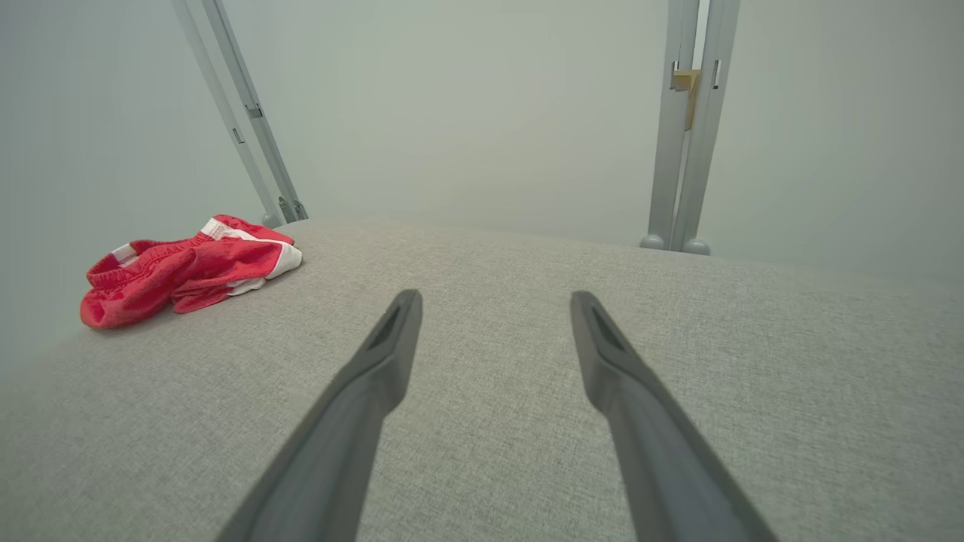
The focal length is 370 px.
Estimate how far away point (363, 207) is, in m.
0.956
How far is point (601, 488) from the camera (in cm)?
16.8
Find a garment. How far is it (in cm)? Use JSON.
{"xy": [185, 266], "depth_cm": 35.0}
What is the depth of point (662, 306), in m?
0.272
